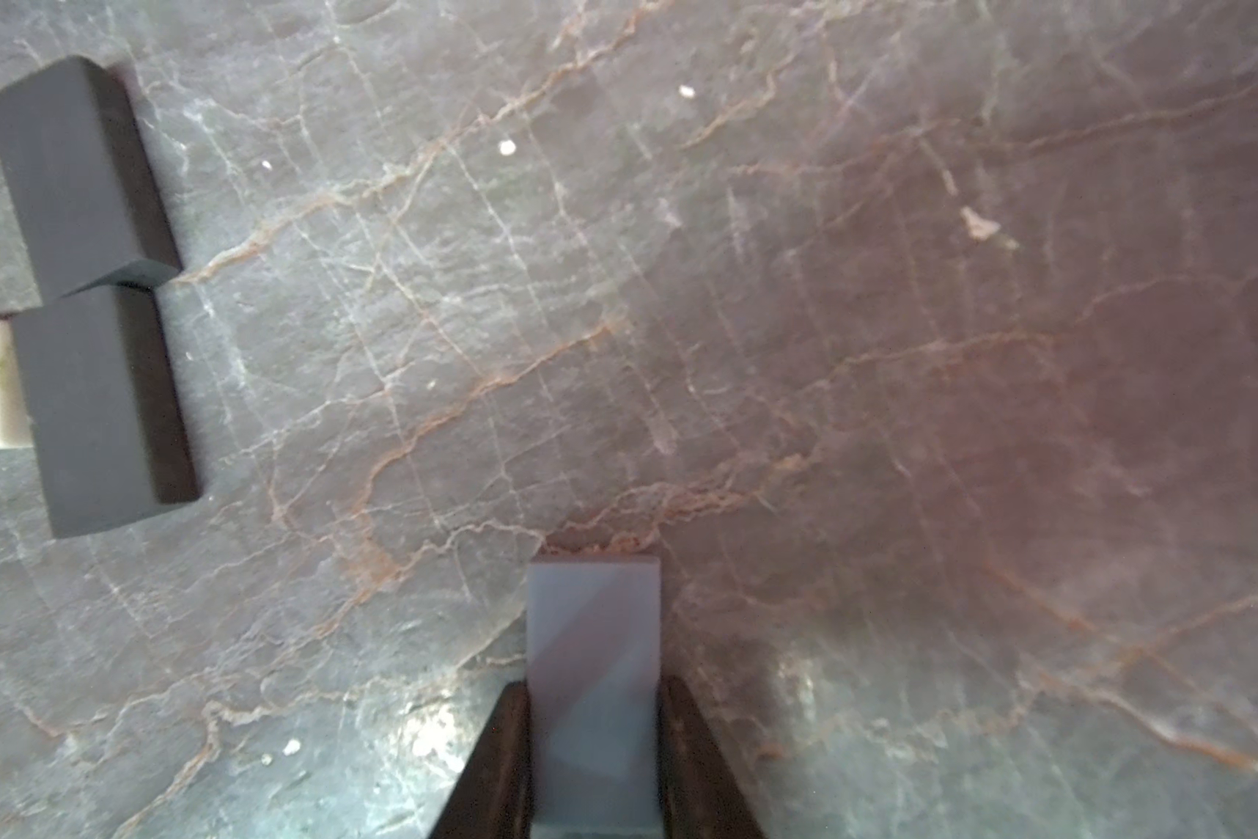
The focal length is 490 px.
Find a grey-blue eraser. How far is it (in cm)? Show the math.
Location: (592, 597)
Edges: (528, 695), (656, 694)
Size in pixels = √((656 − 528)² + (695 − 694)²) = 128 px
True size ≈ 2.3 cm
Distance = focal length × true size ÷ size in pixels = 490 × 2.3 ÷ 128 = 8.8 cm
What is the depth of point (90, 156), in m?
0.101
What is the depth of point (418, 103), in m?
0.106
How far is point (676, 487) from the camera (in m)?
0.099
